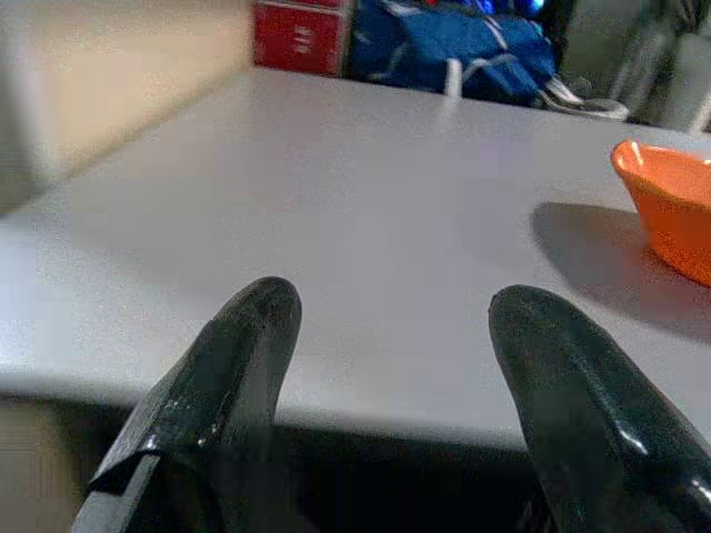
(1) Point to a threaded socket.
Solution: Threaded socket not found
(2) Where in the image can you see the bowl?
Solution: (669, 207)
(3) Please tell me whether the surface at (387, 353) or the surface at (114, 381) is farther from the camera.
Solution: surface at (387, 353)
